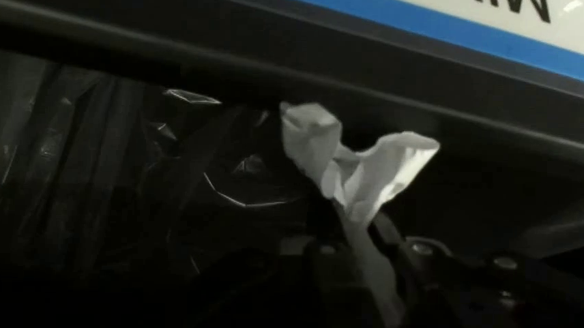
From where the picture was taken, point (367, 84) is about 5.3 inches away.
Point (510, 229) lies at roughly 11.2 inches from the camera.
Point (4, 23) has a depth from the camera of 4.3 inches.
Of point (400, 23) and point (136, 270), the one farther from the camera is point (136, 270).
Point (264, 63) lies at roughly 4.9 inches from the camera.
